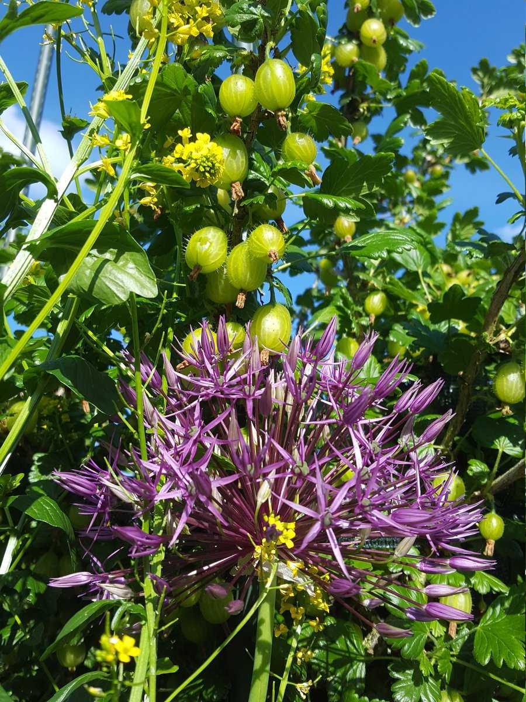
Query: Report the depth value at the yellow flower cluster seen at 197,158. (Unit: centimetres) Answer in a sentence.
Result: The distance from the camera to the yellow flower cluster seen at 197,158 is 34 centimetres.
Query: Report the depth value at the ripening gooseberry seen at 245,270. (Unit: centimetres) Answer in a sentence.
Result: The distance from the camera to the ripening gooseberry seen at 245,270 is 36 centimetres.
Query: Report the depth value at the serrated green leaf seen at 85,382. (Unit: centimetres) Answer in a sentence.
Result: The distance from the camera to the serrated green leaf seen at 85,382 is 34 centimetres.
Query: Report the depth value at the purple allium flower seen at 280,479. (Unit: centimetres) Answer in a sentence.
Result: The distance from the camera to the purple allium flower seen at 280,479 is 35 centimetres.
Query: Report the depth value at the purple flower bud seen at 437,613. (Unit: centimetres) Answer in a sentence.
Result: The distance from the camera to the purple flower bud seen at 437,613 is 32 centimetres.
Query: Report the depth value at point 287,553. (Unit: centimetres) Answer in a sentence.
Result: The distance from the camera to point 287,553 is 34 centimetres.
